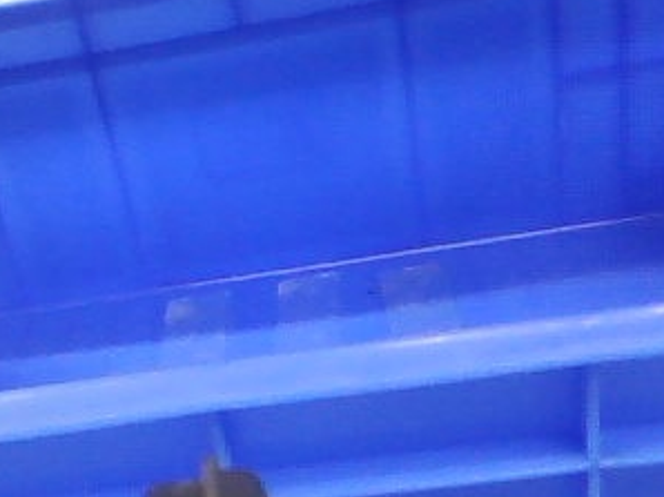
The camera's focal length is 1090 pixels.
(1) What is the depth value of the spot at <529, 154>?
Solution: 52.7cm
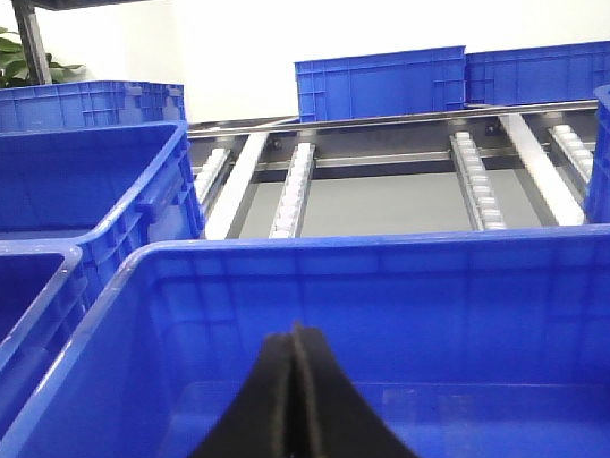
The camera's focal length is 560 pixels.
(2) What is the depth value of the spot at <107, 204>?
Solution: 84.5cm
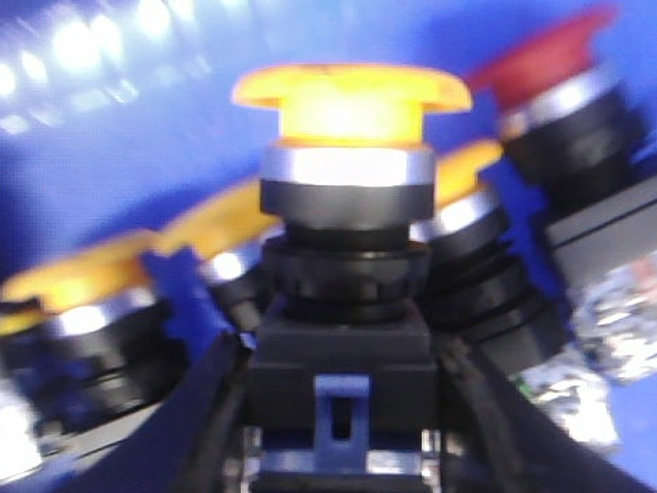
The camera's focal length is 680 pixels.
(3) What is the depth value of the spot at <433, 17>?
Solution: 17.6cm
